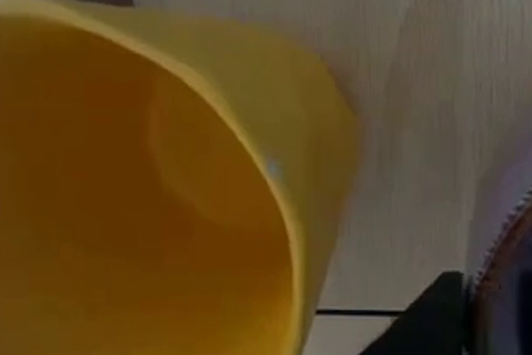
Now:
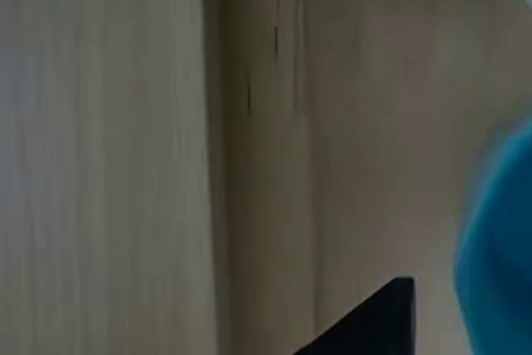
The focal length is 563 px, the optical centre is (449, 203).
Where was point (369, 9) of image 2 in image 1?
out of view
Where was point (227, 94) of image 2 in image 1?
out of view
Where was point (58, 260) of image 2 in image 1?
out of view
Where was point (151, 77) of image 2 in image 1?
out of view
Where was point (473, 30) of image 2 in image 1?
out of view
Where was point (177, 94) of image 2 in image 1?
out of view
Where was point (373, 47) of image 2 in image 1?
out of view
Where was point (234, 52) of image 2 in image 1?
out of view
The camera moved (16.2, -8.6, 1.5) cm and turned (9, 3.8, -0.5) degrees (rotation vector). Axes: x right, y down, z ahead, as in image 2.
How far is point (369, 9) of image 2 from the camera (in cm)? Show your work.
In image 1: out of view, so can't triangulate
Depth ≈ 19.1 cm
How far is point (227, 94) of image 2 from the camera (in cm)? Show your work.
In image 1: out of view, so can't triangulate
Depth ≈ 19.5 cm
